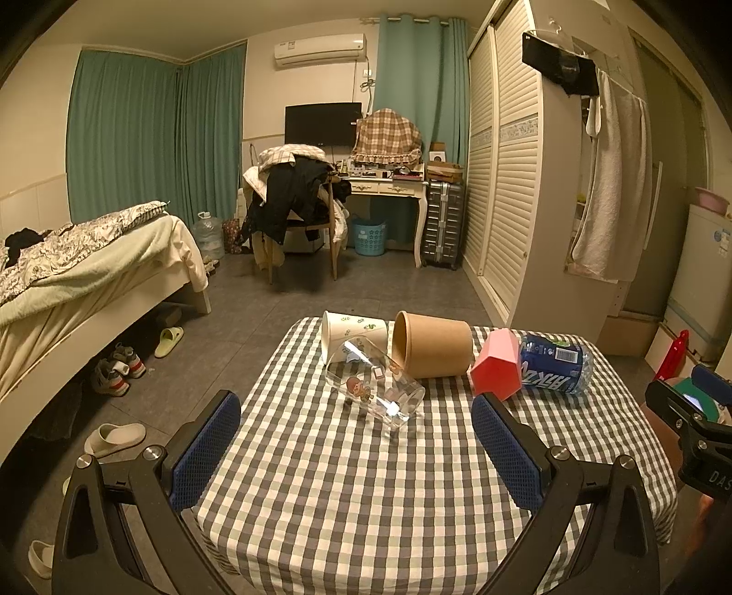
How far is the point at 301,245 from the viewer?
2.376 metres

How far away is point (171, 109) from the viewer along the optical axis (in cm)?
214.4

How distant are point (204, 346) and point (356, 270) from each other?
1297 mm

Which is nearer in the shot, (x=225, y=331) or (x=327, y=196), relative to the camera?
(x=225, y=331)

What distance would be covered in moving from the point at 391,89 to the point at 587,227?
212.7 cm

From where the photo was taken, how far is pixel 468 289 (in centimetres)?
194.3

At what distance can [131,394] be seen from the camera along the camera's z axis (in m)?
0.904

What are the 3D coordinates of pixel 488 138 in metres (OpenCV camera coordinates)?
(0.941, -1.240, 1.555)

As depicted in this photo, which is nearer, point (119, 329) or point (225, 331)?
point (119, 329)

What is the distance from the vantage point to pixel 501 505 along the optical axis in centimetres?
19.4

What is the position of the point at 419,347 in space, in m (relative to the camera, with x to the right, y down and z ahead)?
(0.074, 0.040, 0.321)

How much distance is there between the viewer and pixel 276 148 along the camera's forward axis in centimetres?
140.7

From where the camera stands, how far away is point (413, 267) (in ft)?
7.491

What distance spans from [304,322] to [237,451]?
27.6cm

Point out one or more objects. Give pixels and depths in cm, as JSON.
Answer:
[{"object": "cartoon", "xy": [373, 389], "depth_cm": 28.7}]

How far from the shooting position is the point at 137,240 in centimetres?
89.8

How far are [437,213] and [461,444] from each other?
6.912ft

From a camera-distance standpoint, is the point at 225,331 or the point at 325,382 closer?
the point at 325,382
